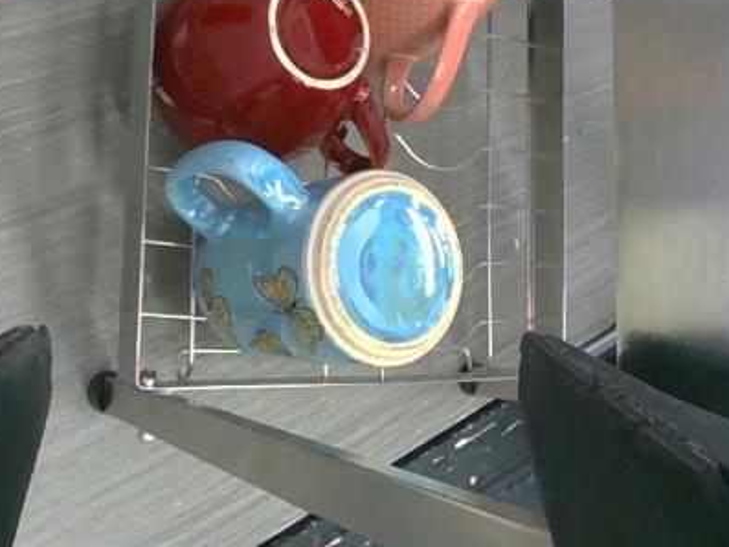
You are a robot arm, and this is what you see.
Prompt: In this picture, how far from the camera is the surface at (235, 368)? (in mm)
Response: Close to 475 mm.

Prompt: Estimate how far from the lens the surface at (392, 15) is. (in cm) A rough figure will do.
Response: Approximately 41 cm.

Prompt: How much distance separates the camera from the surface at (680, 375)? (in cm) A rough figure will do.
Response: Estimated at 15 cm.

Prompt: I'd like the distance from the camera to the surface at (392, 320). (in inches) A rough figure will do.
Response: It's 13 in away.

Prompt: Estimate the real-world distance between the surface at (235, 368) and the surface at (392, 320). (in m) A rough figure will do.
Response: It's about 0.17 m.

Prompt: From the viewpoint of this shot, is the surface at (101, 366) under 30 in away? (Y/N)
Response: Y

